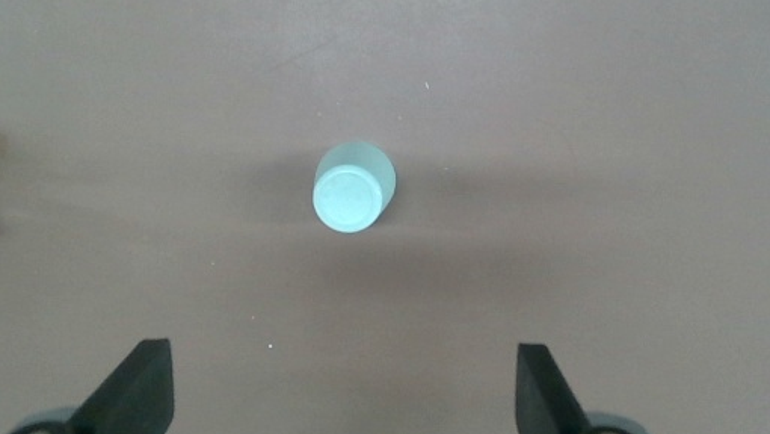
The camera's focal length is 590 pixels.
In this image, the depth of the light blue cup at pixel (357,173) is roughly 47.2 cm.
